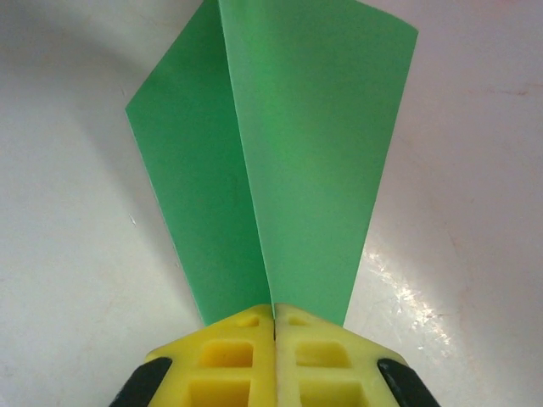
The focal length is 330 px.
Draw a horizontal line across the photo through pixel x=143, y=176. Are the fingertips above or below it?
below
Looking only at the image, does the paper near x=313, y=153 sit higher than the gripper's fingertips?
yes
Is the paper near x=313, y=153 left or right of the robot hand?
right
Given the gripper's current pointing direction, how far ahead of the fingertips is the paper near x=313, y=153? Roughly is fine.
6 centimeters
